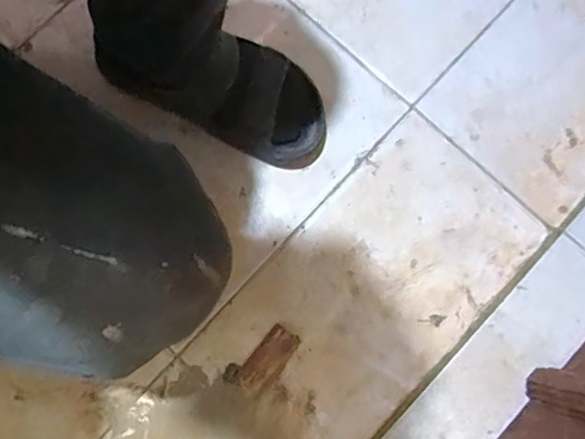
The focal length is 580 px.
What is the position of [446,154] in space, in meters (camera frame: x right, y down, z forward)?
(0.186, -0.078, 0.703)

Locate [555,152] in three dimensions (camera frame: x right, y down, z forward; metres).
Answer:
(0.321, -0.081, 0.714)

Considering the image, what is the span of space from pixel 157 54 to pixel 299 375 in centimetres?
37.7

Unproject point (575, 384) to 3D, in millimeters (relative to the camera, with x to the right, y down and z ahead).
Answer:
(262, 152, 542)

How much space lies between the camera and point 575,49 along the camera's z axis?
742 mm

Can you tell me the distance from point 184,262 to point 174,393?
1.007ft

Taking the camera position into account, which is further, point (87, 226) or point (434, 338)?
point (434, 338)

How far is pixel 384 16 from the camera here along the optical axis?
736 mm

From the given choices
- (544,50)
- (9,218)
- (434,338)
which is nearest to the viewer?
(9,218)

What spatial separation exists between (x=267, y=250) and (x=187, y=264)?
281mm

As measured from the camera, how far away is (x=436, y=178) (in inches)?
27.47

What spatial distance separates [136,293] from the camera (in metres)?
0.376

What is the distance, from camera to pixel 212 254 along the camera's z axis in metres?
0.417

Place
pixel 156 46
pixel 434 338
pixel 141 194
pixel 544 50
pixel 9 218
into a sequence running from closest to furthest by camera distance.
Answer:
pixel 9 218 < pixel 141 194 < pixel 156 46 < pixel 434 338 < pixel 544 50

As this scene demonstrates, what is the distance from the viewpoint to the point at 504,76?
0.724 meters

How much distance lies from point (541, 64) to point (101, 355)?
2.042 feet

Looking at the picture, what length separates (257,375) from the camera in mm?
629

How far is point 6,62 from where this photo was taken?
383 millimetres

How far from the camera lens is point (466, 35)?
0.736 m

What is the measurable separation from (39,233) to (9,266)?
2.6 centimetres

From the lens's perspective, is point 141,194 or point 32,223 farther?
point 141,194

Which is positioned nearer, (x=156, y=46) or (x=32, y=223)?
(x=32, y=223)

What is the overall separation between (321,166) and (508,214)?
227mm
